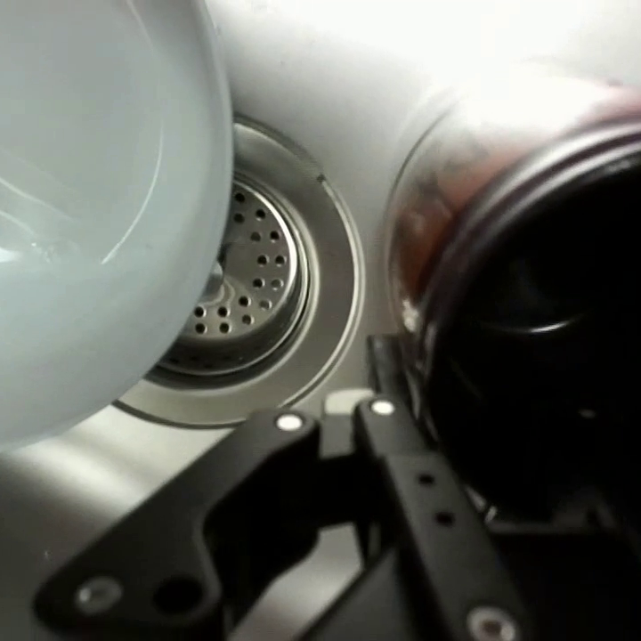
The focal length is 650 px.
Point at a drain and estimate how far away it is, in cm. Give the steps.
Location: (248, 310)
Edges: (215, 375), (284, 207)
Size in the image = √((284 − 215)² + (375 − 207)²) = 182 px
Real size ≈ 7.0 cm
Distance = focal length × real size ÷ size in the image = 650 × 7.0 ÷ 182 = 25.0 cm
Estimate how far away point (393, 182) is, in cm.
22.6
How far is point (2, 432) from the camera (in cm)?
19.0
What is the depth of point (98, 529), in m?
0.269
